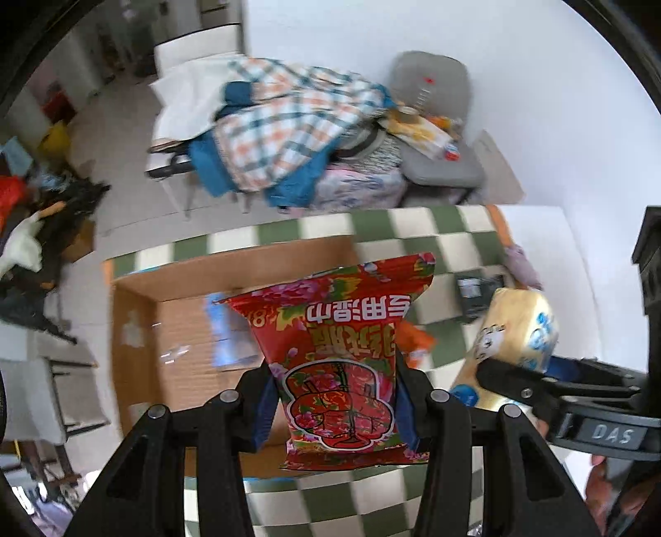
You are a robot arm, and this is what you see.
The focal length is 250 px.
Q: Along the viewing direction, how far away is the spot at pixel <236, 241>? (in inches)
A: The spot at pixel <236, 241> sits about 15.6 inches away.
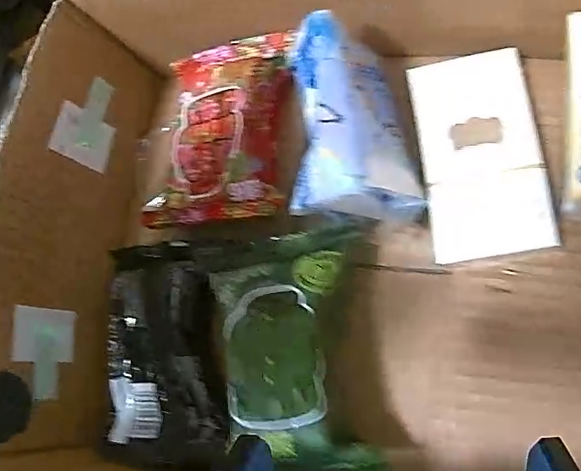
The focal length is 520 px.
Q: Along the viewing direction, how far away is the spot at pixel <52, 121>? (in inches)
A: The spot at pixel <52, 121> sits about 10.5 inches away.
